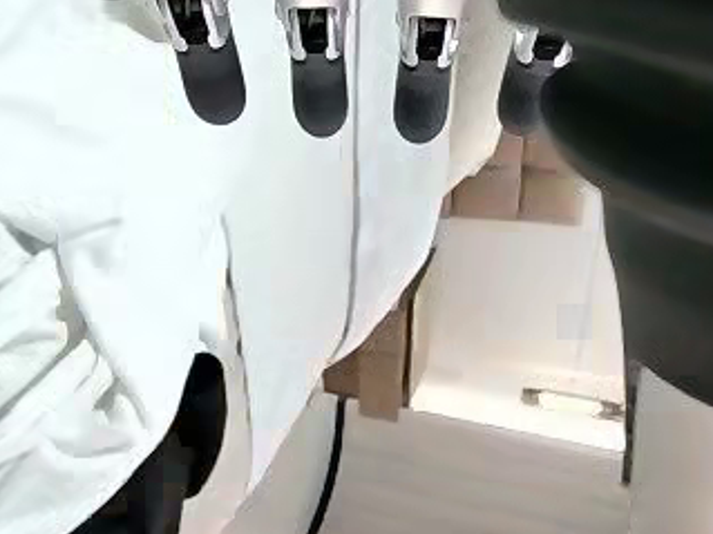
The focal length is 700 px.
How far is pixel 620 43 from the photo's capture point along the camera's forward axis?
0.211 feet

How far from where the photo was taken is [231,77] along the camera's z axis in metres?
0.19

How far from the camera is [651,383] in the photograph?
0.357 ft

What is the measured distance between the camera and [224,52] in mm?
181

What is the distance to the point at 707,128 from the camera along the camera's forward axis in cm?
6.4

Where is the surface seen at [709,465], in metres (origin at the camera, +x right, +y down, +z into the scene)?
(0.056, 0.032, 0.112)

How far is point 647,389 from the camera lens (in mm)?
113

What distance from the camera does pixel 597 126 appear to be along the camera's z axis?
7.4 cm

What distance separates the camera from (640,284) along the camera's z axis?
0.297 feet

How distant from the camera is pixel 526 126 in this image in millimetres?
179
